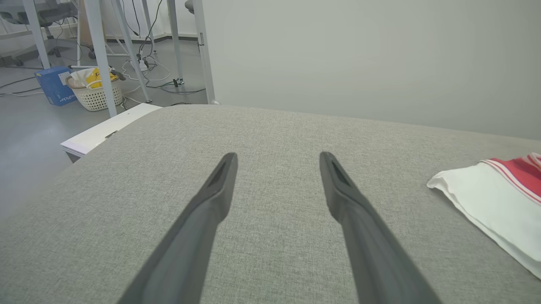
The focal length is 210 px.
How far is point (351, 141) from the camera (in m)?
0.319
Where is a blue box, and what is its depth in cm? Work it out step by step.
Pixel: (53, 85)
Opposite edges: (51, 68), (63, 105)
Apparent size = √((63 - 51)² + (105 - 68)²) = 39 px
Real size ≈ 21.5 cm
Depth = focal length · real size / apparent size = 210 · 21.5 / 39 = 115.8 cm
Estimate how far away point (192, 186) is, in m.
0.241
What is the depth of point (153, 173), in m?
0.261
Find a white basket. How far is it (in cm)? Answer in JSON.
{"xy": [95, 93], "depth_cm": 111.9}
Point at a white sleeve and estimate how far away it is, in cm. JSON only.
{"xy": [482, 198], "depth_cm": 22.6}
